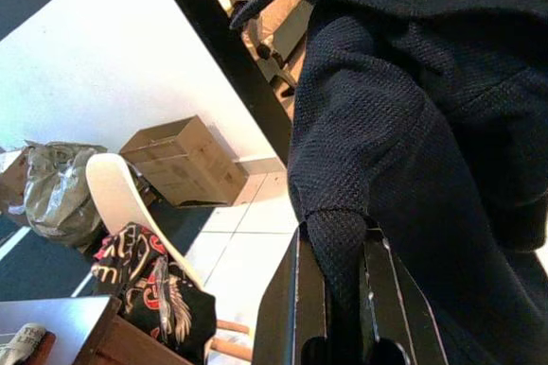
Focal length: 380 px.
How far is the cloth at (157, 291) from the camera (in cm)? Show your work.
Physical size ≈ 28.4 cm
Endpoints: (103, 243), (210, 339)
Size in pixels = √((210 - 103)² + (339 - 243)²) = 144 px
Depth = focal length · physical size / size in pixels = 380 · 28.4 / 144 = 74.9 cm
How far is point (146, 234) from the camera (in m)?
0.76
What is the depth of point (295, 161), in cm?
9.1
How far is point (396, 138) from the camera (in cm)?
8.7
